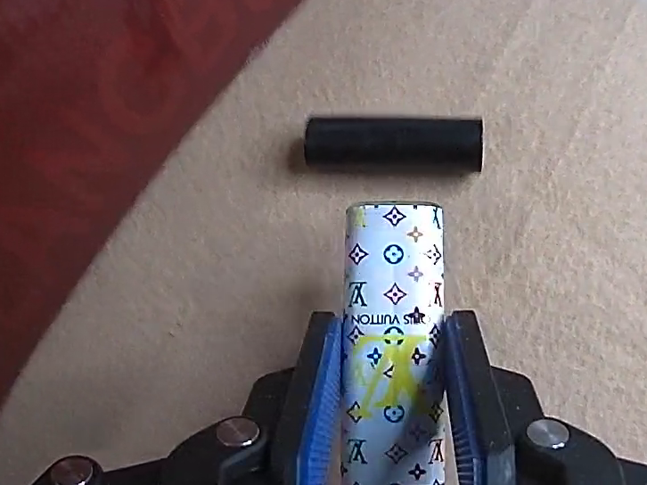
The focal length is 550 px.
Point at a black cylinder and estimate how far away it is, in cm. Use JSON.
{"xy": [341, 143], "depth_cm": 15.9}
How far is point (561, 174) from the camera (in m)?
0.164
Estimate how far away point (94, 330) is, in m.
0.156
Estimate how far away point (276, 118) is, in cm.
17.9
